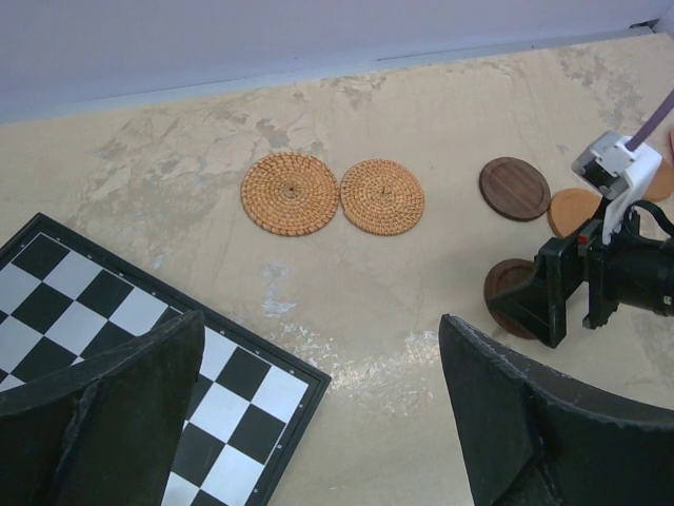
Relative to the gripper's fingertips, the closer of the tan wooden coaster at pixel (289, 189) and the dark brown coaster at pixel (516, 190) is the tan wooden coaster.
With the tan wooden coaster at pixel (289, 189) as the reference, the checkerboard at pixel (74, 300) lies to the left in the picture.
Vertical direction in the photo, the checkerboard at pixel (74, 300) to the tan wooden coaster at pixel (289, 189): up.
